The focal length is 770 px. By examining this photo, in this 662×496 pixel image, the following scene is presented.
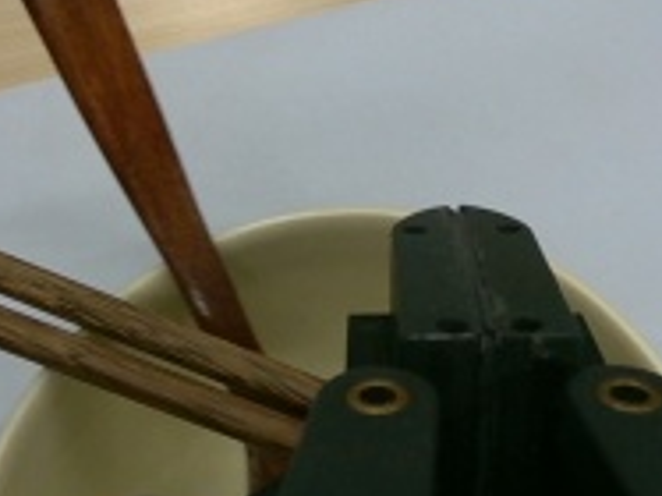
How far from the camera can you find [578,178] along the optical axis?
0.752ft

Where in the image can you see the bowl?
[83,444]

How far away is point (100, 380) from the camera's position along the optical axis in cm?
12.8

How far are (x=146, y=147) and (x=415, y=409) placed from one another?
0.290ft

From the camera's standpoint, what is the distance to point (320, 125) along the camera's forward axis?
0.246 meters

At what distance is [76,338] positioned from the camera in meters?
0.127

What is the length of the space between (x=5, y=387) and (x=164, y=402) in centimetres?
10.4

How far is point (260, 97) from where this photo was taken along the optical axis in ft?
0.828

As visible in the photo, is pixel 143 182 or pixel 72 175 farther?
pixel 72 175

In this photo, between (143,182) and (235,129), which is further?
(235,129)

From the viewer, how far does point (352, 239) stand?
0.149 metres

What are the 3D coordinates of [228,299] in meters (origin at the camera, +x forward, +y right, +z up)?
(0.141, -0.018, -0.009)

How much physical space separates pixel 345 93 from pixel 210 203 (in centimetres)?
5.8

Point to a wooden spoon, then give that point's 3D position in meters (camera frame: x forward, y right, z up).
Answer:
[107,86], at (0.138, -0.039, 0.029)

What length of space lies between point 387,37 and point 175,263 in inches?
5.97

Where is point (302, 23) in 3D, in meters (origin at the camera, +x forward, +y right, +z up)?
(0.268, -0.010, 0.079)

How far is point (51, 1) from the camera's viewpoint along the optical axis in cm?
13.5

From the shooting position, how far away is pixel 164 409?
128mm

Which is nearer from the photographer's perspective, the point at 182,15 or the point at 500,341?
the point at 500,341
